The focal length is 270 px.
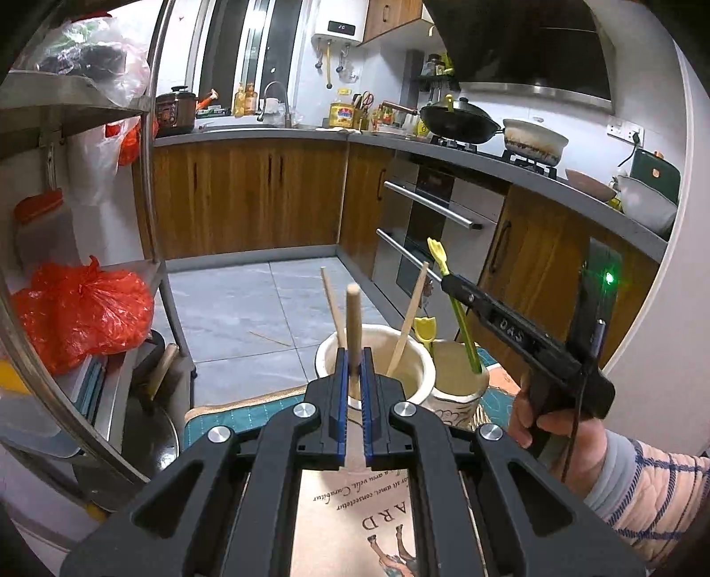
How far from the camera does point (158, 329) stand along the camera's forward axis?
1.002 metres

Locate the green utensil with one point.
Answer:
(463, 330)

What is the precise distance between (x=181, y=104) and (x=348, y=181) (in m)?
1.069

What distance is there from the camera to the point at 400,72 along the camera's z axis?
1.440 meters

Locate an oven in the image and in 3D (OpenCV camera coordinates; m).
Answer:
(425, 222), at (0.257, -0.238, 0.904)

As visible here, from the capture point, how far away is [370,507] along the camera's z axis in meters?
0.194

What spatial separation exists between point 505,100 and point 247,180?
1.404 m

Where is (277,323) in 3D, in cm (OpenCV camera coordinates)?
(-32.8, 14.4, 117.3)

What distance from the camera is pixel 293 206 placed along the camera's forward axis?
146.5cm

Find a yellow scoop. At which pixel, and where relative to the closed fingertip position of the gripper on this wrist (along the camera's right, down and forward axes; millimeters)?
[425,330], offset (71, 3, 122)

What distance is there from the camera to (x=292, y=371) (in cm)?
96.1

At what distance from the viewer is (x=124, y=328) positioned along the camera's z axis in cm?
33.6

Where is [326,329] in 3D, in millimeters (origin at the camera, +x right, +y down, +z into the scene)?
(-111, 166, 1188)

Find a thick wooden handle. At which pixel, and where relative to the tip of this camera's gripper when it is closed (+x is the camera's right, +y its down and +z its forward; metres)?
(354, 324), offset (0.001, -0.021, -0.019)

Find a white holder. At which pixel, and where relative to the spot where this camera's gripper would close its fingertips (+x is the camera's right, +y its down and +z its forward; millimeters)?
(415, 371), offset (49, 26, 67)

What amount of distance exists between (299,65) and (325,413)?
2138 millimetres

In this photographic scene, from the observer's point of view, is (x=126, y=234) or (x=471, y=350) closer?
(x=471, y=350)

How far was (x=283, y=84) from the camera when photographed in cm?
153.4

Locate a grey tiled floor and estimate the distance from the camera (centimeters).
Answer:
(248, 311), 121.0 centimeters

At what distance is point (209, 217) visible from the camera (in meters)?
1.300

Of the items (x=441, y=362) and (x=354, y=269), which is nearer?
(x=441, y=362)

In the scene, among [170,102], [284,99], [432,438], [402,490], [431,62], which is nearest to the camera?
[432,438]

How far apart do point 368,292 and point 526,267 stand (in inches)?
35.36
